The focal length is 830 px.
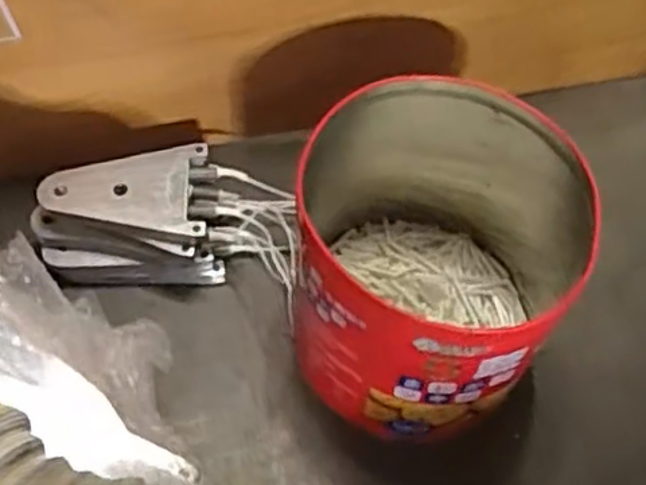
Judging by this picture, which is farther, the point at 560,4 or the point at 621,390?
the point at 560,4

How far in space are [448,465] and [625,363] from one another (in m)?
0.132

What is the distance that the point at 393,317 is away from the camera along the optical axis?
1.233ft

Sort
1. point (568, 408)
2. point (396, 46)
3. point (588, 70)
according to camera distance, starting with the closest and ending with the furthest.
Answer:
point (568, 408), point (396, 46), point (588, 70)

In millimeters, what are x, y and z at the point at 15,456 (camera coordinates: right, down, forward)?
(-98, 68, 267)

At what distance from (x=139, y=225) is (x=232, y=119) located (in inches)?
4.72

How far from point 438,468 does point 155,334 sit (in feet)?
0.607

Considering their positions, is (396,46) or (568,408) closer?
(568,408)

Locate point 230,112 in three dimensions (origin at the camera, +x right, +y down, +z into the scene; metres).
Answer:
(-0.065, -0.091, 0.584)

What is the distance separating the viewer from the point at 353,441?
19.83 inches

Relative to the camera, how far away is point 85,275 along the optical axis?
0.539m

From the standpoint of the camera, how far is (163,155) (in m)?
0.533

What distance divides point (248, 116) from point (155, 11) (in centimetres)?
12.2

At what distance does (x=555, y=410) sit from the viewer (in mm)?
498

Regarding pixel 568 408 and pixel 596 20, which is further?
pixel 596 20

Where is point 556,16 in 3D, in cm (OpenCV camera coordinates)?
(16.1, -15.6, 57.2)

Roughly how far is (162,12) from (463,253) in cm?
24.4

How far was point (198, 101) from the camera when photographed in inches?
22.31

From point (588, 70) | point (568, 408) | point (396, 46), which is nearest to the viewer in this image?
point (568, 408)

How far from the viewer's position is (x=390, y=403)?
451 millimetres

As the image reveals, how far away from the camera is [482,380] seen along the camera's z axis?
1.379ft

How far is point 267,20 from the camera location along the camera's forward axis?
1.686 feet

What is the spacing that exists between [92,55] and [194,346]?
7.42 inches
